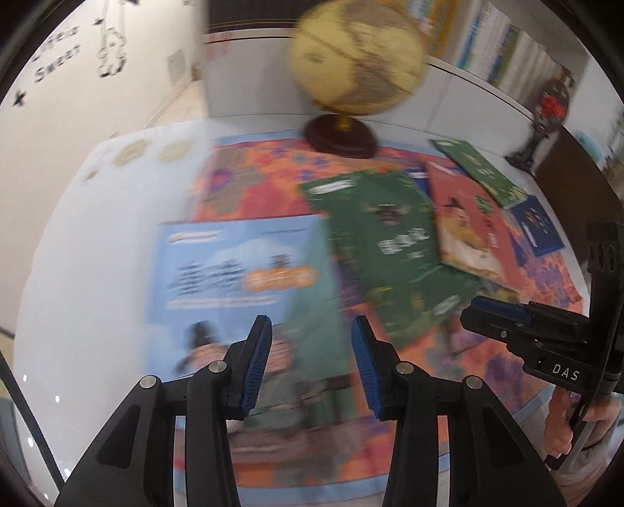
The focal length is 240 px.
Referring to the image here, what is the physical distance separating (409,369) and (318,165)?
0.985ft

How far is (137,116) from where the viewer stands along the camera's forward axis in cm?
140.0

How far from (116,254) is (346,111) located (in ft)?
1.233

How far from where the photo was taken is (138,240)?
0.250 meters

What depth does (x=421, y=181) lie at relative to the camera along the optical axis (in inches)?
12.78

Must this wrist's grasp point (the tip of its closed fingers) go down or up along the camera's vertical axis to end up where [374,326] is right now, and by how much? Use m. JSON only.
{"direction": "down", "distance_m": 0.028}

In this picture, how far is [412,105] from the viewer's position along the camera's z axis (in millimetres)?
411

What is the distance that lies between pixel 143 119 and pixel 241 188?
2253mm

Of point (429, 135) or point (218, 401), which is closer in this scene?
point (218, 401)

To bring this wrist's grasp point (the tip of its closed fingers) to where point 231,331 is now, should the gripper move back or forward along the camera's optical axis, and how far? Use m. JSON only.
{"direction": "forward", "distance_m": 0.043}

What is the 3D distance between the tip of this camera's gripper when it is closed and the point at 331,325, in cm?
5.9

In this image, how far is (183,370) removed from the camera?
0.501ft

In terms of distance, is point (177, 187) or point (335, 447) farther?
point (177, 187)

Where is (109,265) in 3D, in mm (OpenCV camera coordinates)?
(-257, 8, 228)

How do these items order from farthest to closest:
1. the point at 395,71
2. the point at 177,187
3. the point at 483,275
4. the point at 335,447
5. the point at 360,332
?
1. the point at 177,187
2. the point at 483,275
3. the point at 395,71
4. the point at 335,447
5. the point at 360,332

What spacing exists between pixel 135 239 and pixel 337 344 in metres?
0.275

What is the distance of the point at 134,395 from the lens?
56mm

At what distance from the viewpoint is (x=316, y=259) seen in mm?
212

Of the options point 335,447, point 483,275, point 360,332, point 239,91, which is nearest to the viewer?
point 360,332

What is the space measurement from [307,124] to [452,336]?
39.2cm

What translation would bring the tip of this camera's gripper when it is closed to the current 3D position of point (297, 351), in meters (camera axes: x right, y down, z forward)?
(-0.009, 0.035, 0.042)

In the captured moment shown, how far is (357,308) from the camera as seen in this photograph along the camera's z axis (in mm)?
225

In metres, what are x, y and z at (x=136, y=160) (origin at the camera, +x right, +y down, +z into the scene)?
(-0.321, -0.184, 0.331)

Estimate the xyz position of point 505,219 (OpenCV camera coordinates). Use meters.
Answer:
(0.364, -0.074, 0.332)

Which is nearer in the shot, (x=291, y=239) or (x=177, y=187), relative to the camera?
(x=291, y=239)

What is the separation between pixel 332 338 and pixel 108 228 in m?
0.335

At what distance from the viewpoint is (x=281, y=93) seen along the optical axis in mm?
384
